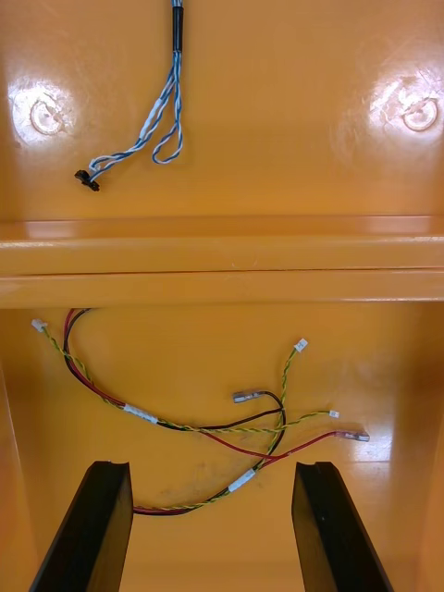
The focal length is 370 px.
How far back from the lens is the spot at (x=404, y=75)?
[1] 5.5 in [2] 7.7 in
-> [2] 7.7 in
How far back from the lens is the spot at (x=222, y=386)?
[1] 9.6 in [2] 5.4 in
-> [1] 9.6 in
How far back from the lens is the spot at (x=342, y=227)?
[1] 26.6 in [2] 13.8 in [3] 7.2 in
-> [3] 7.2 in
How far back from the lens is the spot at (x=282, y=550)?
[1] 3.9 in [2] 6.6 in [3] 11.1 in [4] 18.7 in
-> [3] 11.1 in
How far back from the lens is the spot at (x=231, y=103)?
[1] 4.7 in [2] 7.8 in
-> [2] 7.8 in
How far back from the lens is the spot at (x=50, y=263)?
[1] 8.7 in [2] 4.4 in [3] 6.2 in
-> [3] 6.2 in
